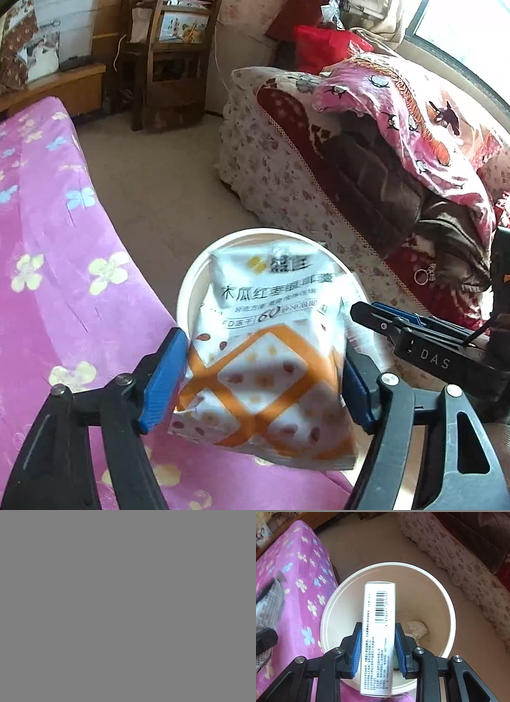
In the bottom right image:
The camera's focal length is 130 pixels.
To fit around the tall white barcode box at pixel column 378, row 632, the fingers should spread 0.025 meters.
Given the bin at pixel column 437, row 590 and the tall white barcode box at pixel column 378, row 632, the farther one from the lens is the bin.
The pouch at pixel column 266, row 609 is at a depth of 0.216 meters.
